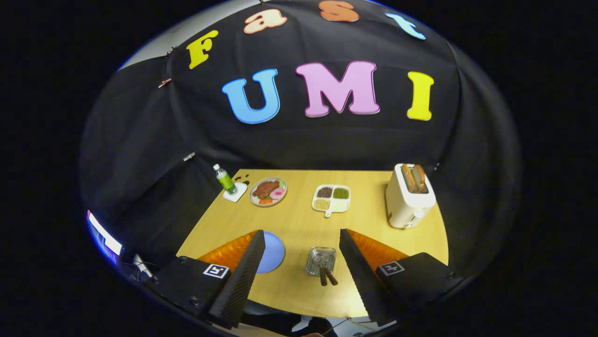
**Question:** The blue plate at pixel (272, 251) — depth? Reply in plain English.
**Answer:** The range from the camera to the blue plate at pixel (272, 251) is 0.465 metres.

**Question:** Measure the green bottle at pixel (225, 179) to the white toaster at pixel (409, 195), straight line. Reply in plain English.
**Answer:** The segment joining the green bottle at pixel (225, 179) and the white toaster at pixel (409, 195) has a length of 0.798 metres.

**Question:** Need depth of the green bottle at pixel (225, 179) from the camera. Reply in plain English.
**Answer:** The z-distance from the camera to the green bottle at pixel (225, 179) is 0.721 metres.

